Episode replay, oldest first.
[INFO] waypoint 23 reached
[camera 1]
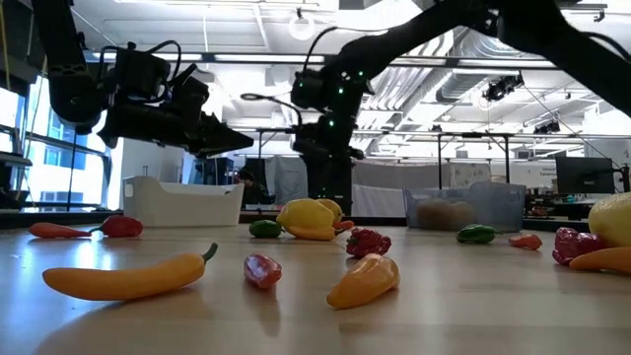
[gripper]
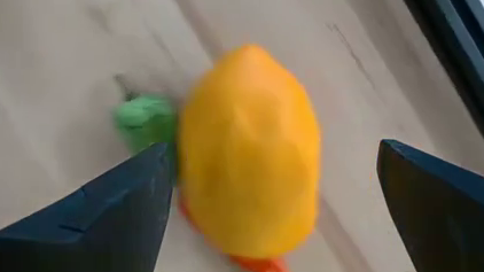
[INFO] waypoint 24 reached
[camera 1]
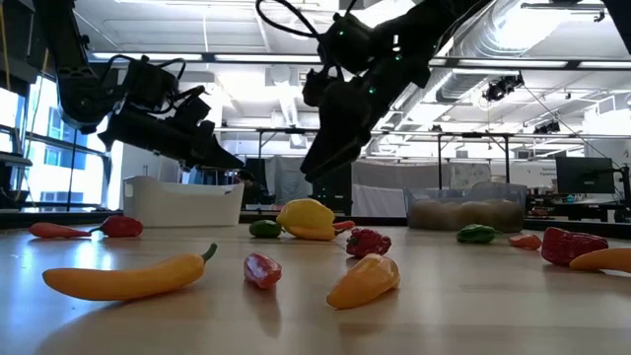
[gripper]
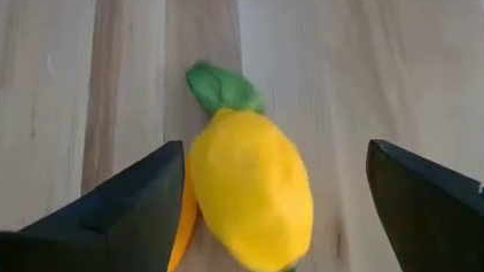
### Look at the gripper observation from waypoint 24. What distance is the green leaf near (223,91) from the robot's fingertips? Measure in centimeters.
7.8 centimeters

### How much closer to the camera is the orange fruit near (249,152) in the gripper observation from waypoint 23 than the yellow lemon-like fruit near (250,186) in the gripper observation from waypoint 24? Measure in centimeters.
2.2 centimeters

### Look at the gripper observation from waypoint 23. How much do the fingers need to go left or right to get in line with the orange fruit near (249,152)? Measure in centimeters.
left: 1.0 centimeters

